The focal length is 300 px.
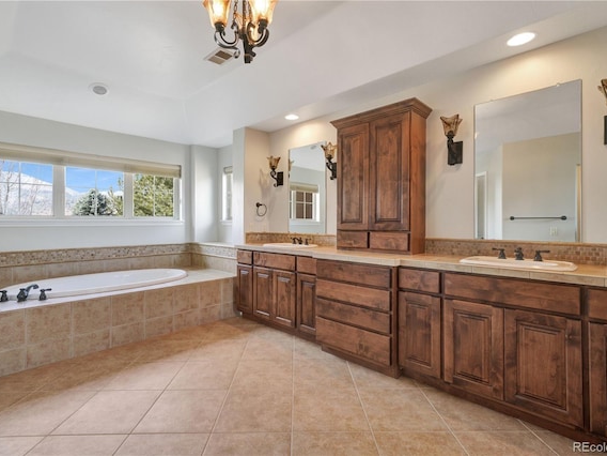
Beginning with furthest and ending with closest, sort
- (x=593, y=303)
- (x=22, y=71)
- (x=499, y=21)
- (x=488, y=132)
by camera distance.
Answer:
(x=22, y=71) > (x=488, y=132) > (x=499, y=21) > (x=593, y=303)

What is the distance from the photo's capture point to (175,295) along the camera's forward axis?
129 inches

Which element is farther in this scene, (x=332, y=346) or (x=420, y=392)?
(x=332, y=346)

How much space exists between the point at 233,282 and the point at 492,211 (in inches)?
113

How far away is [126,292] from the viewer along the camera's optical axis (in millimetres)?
2960

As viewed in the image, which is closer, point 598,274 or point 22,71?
point 598,274

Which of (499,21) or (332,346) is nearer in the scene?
(499,21)

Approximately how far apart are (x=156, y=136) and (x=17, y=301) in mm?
2738

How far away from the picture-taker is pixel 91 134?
389 cm

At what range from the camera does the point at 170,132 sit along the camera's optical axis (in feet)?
14.3

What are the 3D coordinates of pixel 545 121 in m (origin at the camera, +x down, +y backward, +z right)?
(-0.77, -2.18, 1.74)

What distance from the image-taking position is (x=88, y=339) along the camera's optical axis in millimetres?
2675

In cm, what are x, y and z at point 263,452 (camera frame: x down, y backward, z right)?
(113, -152, -20)

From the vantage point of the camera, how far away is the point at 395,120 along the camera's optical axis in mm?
2546

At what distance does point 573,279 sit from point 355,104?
2.40m

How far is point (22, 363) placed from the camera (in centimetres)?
234

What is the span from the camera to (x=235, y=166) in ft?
13.5

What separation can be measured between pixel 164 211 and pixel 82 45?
2.45 m

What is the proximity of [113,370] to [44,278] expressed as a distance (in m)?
1.97

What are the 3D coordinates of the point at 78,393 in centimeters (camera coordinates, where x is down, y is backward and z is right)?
(113, -204, -154)

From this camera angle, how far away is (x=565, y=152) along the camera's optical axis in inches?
82.8

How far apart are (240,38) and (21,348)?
2.84m

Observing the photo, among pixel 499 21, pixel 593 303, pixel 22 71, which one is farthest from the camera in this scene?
pixel 22 71
